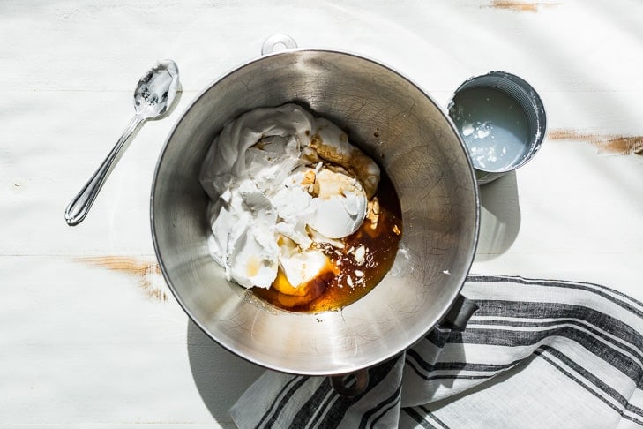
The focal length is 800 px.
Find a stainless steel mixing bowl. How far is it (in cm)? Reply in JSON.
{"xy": [394, 150], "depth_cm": 62.7}
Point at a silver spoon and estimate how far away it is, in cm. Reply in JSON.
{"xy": [144, 108], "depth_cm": 64.3}
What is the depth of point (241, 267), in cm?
60.6
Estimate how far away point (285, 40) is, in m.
0.645
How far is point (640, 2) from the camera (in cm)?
67.0
